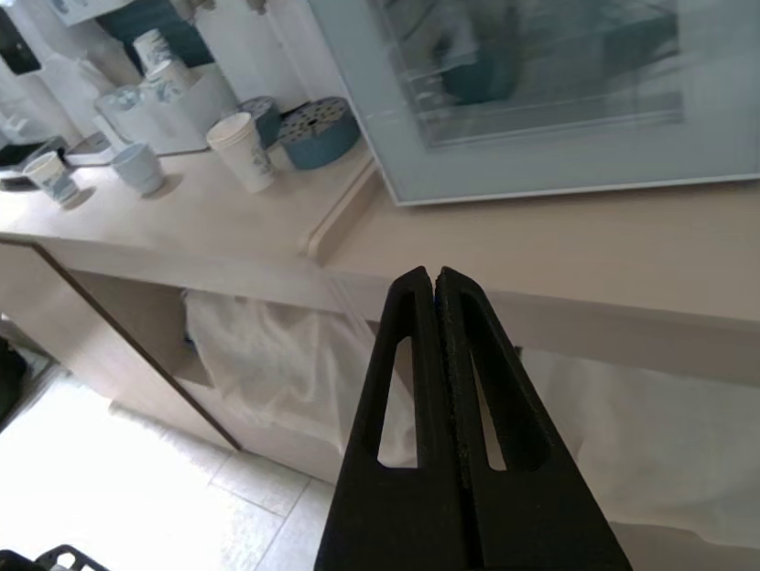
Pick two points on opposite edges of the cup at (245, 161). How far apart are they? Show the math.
Actual size ≈ 11.6 cm
Edge pixels: (224, 118), (260, 191)
Size in the image = √((260 - 224)² + (191 - 118)²) = 81 px
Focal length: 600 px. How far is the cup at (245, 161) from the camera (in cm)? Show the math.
Distance from the camera = focal length × actual size / size in the image = 600 × 11.6 / 81 = 85.9 cm
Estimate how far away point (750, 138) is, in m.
0.499
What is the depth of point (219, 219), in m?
0.903
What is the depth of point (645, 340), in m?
0.529
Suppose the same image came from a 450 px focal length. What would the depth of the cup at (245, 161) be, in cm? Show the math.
Distance from the camera = focal length × actual size / size in the image = 450 × 11.6 / 81 = 64.4 cm
